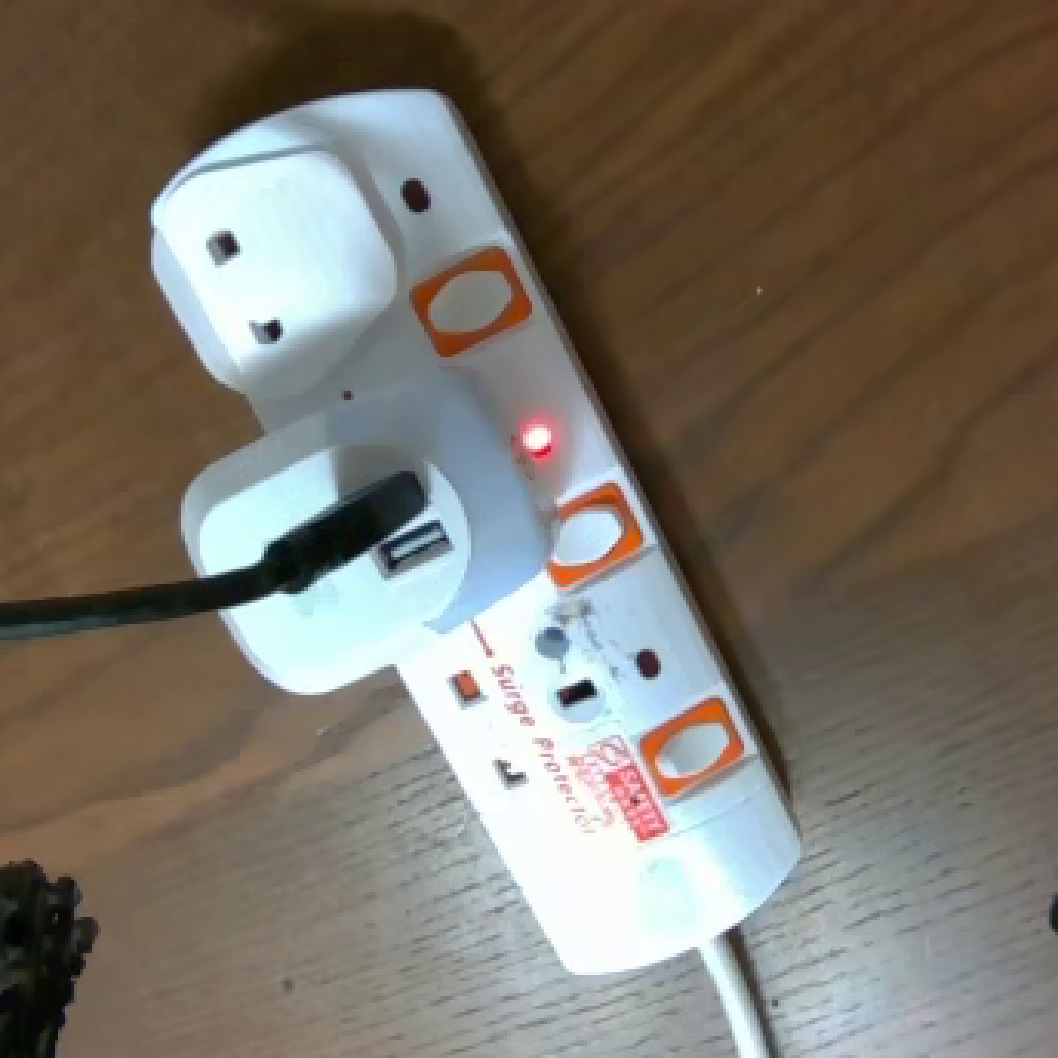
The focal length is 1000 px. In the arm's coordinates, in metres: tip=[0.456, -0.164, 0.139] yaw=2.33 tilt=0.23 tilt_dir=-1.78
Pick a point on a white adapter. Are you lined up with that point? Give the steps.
White adapter: at (299, 632)
Going straight down, the gripper lands at: (604, 576)
Gap right in the image ≈ -0.056 m
Gap up in the image ≈ -0.004 m
Image right, in the arm's axes = (cos(yaw), sin(yaw)) = (cos(2.33), sin(2.33)) = (-0.688, 0.725)
Image up, in the arm's axes = (-sin(yaw), cos(yaw)) = (-0.725, -0.688)
Move = gap right * image right + gap up * image up = -0.056 * (-0.688, 0.725) + (-0.004) * (-0.725, -0.688) = (0.041, -0.038) m
Goal = tip + move = (0.456, -0.164) + (0.041, -0.038) = (0.497, -0.202) m
Length of the move = sqrt(0.041^2 + (-0.038)^2) = 0.056 m
Lined up (within 0.02 m)? 0.056 >= 0.02, so no
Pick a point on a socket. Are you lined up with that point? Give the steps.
Socket: at (610, 693)
Going straight down, the gripper lands at: (604, 576)
Gap right in the image ≈ 0.002 m
Gap up in the image ≈ -0.027 m
Image right, in the arm's axes = (cos(yaw), sin(yaw)) = (cos(2.33), sin(2.33)) = (-0.688, 0.725)
Image up, in the arm's axes = (-sin(yaw), cos(yaw)) = (-0.725, -0.688)
Move = gap right * image right + gap up * image up = 0.002 * (-0.688, 0.725) + (-0.027) * (-0.725, -0.688) = (0.018, 0.020) m
Goal = tip + move = (0.456, -0.164) + (0.018, 0.020) = (0.474, -0.144) m
Length of the move = sqrt(0.018^2 + 0.020^2) = 0.027 m
Lined up (within 0.02 m)? 0.027 >= 0.02, so no
